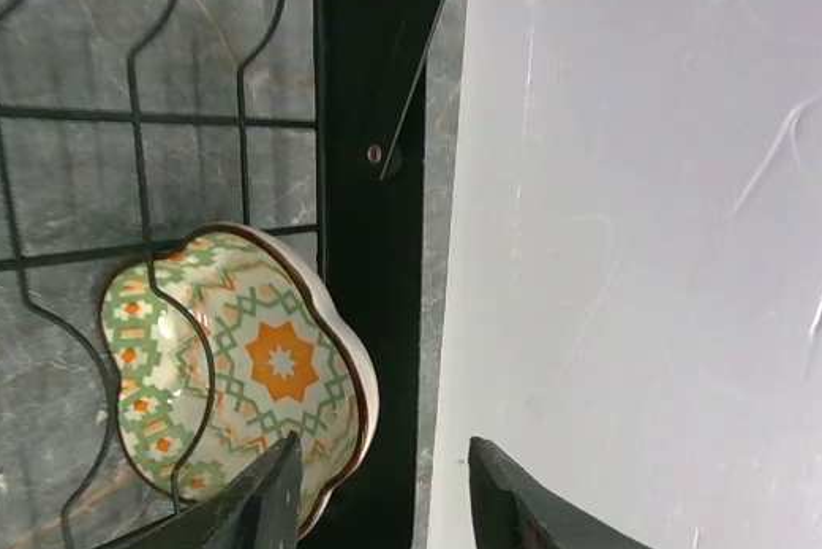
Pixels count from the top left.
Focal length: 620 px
Is the small scalloped patterned dish at (245, 371) positioned right of where the gripper is?
No.
In screen terms, is the dish rack at (365, 220) up or down from the small scalloped patterned dish at (245, 371)?
up
Determine whether a 3 centimetres forward translation of the gripper leaves the fingertips short of the point level with the small scalloped patterned dish at (245, 371).
Yes.
